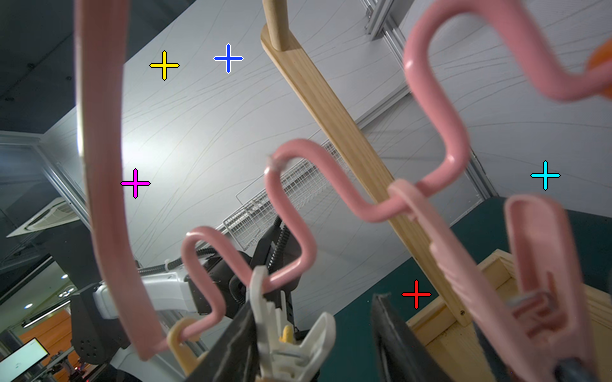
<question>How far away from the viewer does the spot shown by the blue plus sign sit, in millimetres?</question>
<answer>629 millimetres</answer>
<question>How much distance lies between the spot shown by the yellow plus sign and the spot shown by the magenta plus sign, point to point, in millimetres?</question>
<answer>343 millimetres</answer>
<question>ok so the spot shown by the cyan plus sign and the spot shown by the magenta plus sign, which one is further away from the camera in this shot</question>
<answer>The spot shown by the magenta plus sign</answer>
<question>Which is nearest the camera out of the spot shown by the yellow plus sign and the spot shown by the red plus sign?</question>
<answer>The spot shown by the red plus sign</answer>
